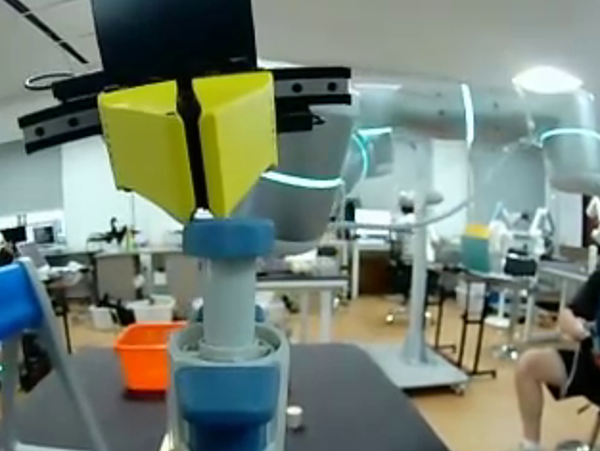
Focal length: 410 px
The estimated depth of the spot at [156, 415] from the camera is 0.6 m.
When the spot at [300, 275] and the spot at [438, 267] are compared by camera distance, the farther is the spot at [438, 267].
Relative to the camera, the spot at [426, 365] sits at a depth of 2.6 m.
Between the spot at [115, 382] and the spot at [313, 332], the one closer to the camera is the spot at [115, 382].
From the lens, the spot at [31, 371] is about 2.2 m away.
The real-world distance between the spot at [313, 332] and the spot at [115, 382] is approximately 2.9 m.
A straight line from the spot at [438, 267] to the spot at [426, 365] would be 0.7 m long.
